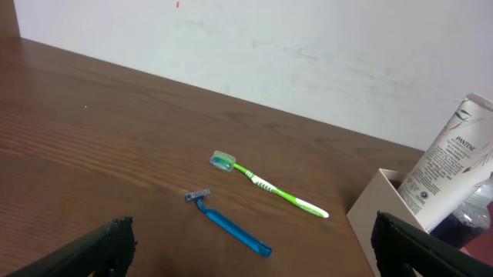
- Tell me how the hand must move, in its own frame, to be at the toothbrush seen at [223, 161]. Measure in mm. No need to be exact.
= 36 left, 123 down, 252 forward
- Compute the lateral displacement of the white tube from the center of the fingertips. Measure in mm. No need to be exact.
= 198 right
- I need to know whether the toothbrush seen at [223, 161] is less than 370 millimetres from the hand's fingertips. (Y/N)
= Y
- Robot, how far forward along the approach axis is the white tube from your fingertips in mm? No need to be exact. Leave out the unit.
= 130
